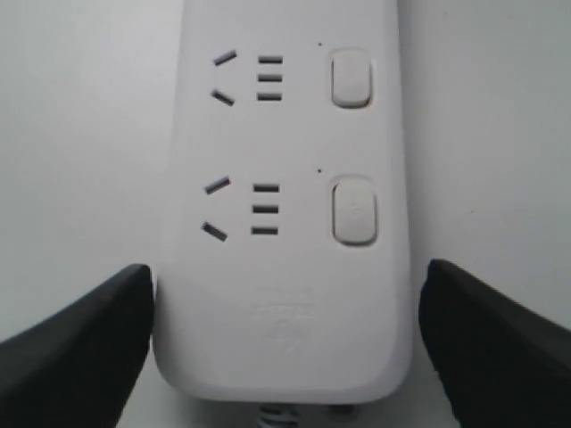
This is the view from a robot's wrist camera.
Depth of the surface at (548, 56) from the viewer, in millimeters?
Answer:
It's about 172 mm away.
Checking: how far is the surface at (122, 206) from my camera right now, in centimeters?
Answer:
15.9 cm, roughly.
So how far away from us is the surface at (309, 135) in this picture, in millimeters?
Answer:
About 132 mm.
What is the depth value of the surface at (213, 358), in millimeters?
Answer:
Looks like 115 mm.
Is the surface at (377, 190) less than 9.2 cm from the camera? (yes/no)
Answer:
no
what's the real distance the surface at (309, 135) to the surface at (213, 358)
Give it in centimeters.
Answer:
Somewhere around 6.8 cm.
